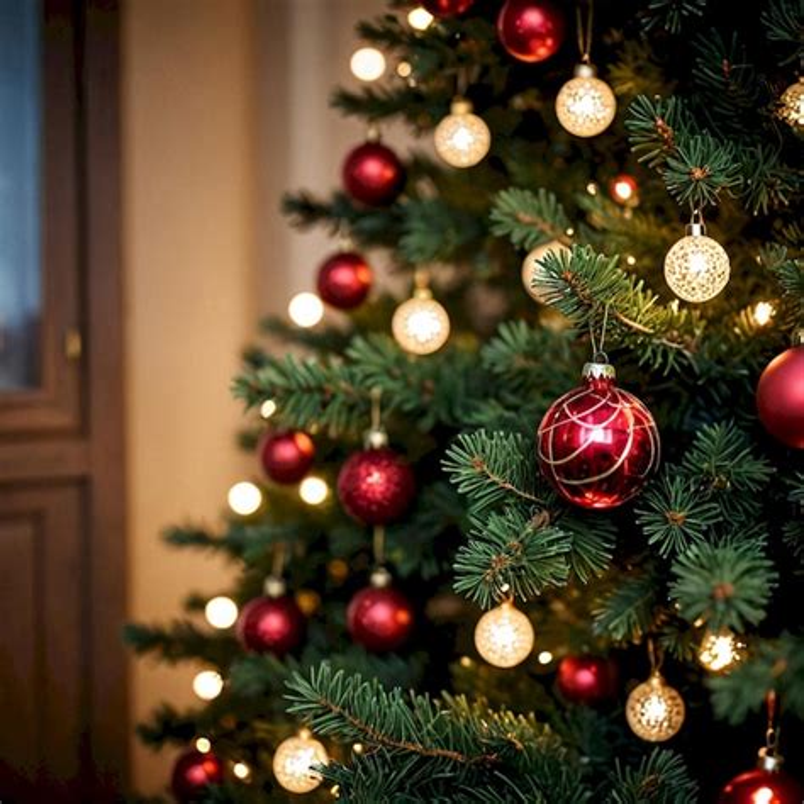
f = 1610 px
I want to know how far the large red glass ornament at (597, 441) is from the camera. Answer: 0.951 m
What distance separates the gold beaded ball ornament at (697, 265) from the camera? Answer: 0.975 m
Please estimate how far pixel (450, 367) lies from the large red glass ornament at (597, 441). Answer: 0.330 m
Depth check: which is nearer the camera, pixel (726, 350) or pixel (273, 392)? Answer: Pixel (726, 350)
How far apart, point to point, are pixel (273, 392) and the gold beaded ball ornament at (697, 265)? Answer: 0.385 m
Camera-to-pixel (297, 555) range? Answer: 1.425 m
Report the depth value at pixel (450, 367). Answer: 1.268 m
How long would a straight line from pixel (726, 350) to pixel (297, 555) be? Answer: 0.502 m
